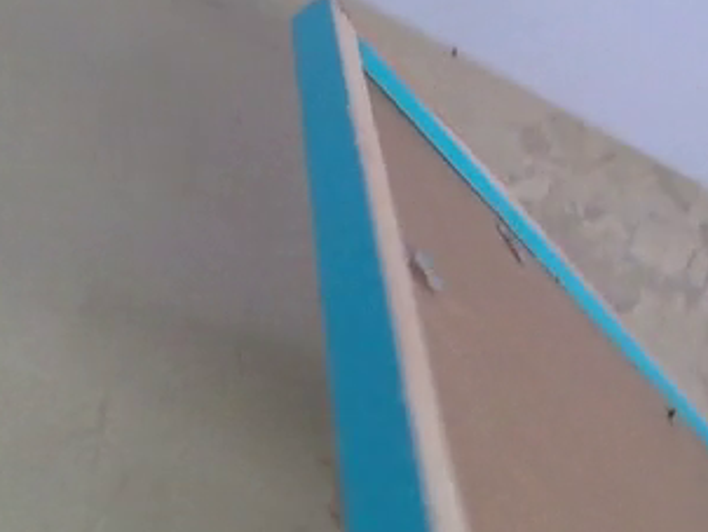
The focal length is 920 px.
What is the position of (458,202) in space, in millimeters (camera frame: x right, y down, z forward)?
(42, -26, 372)

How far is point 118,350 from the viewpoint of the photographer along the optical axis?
1.415ft

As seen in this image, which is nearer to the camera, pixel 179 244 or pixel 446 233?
pixel 446 233

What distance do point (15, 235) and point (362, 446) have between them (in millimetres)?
279

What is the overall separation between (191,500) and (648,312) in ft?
1.166

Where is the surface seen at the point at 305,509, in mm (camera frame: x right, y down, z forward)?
(-24, 119, 449)

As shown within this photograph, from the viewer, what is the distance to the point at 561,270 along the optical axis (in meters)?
0.466

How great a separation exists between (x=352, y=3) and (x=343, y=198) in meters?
0.373

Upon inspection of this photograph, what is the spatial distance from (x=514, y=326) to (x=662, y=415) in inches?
6.59

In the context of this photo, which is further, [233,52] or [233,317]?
[233,52]

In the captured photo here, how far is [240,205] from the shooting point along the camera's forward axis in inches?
19.58

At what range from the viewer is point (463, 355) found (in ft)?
0.915

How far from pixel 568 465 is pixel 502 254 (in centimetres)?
10.8

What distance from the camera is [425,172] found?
1.161 ft

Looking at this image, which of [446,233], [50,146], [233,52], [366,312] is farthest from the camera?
[233,52]

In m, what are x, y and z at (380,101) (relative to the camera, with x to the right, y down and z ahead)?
(0.010, -0.062, 0.347)

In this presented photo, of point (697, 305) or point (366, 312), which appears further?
point (697, 305)

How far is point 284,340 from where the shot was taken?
1.571 ft

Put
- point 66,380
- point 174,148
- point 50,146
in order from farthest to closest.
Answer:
point 174,148 → point 50,146 → point 66,380

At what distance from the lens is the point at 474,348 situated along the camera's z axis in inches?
11.56

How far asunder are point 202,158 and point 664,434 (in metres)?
0.275

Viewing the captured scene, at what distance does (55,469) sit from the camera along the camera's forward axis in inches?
15.59

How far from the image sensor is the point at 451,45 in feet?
2.079
